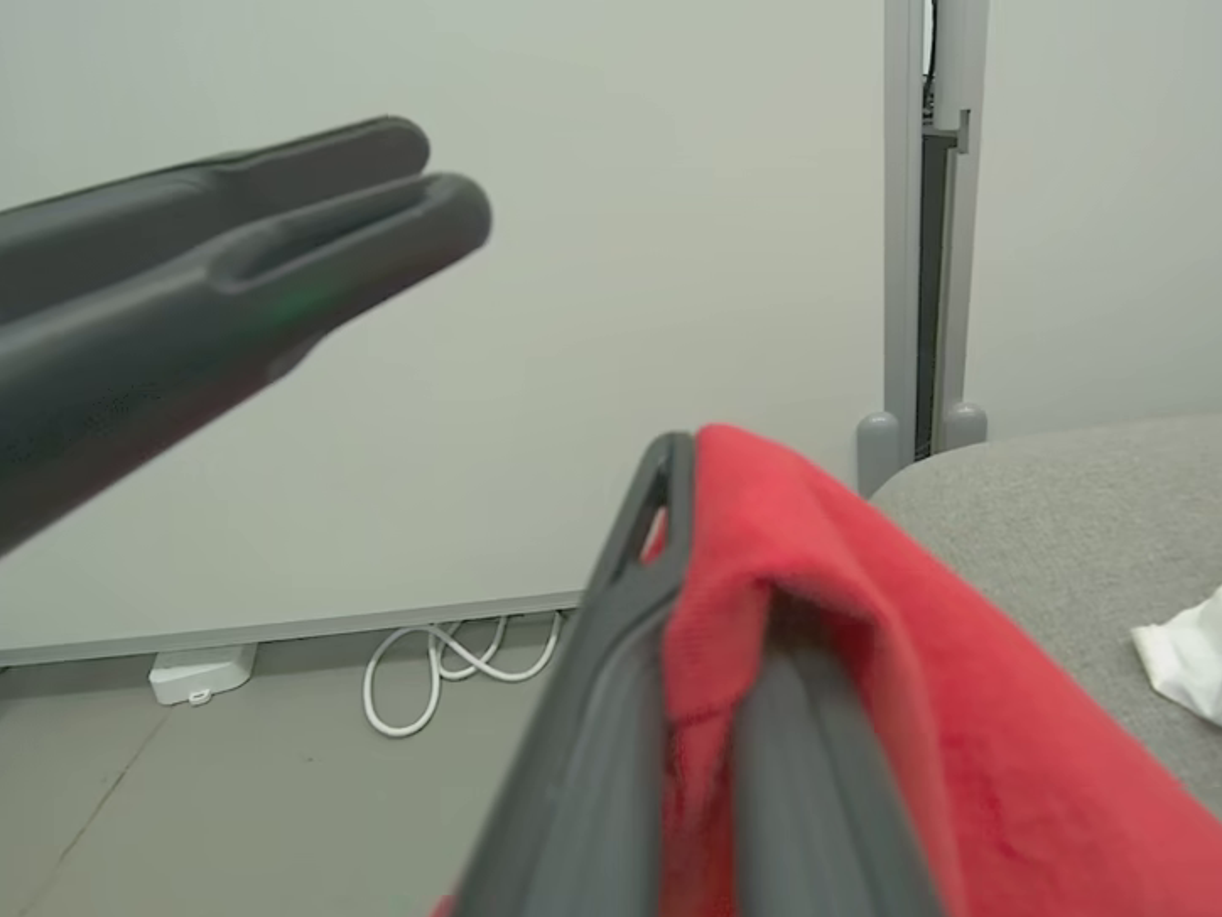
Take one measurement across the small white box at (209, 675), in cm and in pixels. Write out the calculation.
Physical size ≈ 9.7 cm
Edges: (151, 681), (250, 671)
Size in the image = √((250 − 151)² + (681 − 671)²) = 100 px
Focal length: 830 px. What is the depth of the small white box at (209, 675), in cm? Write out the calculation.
Depth = focal length × physical size / size in the image = 830 × 9.7 / 100 = 80.5 cm
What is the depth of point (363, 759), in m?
0.763
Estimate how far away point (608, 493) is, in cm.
78.3
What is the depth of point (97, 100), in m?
0.608
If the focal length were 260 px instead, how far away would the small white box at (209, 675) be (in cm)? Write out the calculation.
Depth = focal length × physical size / size in the image = 260 × 9.7 / 100 = 25.2 cm
